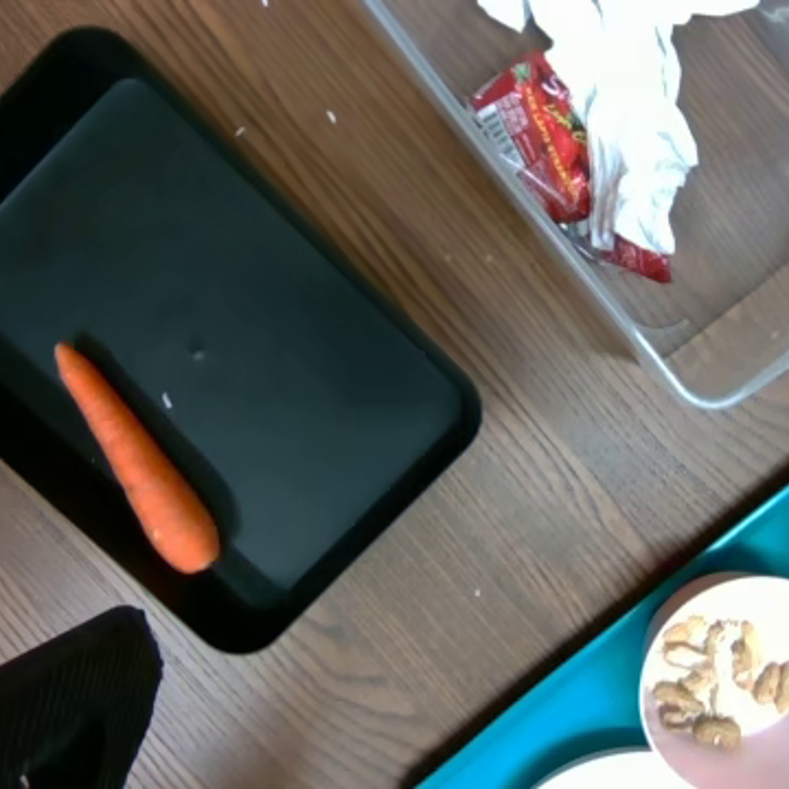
Increasing the gripper's distance from the carrot requires a lateral move to the right.
the on-screen vertical direction for getting the carrot to the black tray at pixel (88, 231) is up
To avoid the black tray at pixel (88, 231), the gripper should sidestep right.
